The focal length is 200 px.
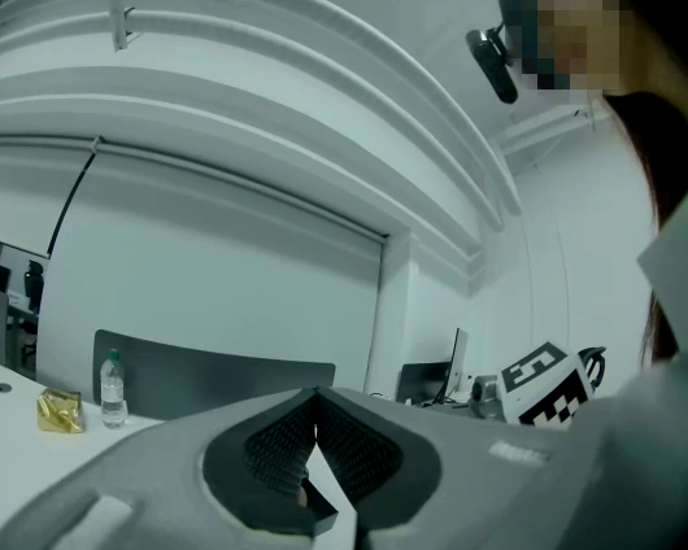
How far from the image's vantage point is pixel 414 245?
1.228 metres

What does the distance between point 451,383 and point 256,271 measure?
1131 millimetres

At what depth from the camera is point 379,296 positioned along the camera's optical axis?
125.6cm

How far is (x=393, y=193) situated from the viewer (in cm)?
122.0

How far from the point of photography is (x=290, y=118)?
78.0cm

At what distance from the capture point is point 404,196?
126.0 cm

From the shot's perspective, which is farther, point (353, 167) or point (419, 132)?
point (353, 167)

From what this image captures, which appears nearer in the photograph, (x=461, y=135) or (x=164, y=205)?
(x=164, y=205)

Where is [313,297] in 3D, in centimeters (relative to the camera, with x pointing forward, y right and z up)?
(100.1, -15.8, -11.8)

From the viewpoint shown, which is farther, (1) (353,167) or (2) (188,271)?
(1) (353,167)

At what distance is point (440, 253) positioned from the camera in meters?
1.469

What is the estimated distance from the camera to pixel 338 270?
3.663 feet

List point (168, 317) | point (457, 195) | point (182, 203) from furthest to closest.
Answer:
point (457, 195) > point (182, 203) > point (168, 317)

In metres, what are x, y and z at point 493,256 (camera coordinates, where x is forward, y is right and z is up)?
(1.701, 1.455, 0.203)

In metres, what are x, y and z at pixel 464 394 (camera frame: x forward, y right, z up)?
(1.234, 0.939, -0.884)

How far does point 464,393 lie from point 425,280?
95.5 cm

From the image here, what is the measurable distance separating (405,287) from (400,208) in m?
0.501

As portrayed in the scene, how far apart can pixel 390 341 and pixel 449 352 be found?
720 mm

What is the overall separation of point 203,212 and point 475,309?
2195mm

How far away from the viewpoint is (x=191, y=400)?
1.359ft

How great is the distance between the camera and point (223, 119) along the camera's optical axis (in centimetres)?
66.3

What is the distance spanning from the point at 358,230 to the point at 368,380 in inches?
36.97

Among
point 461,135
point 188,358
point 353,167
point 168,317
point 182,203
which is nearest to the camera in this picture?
point 188,358
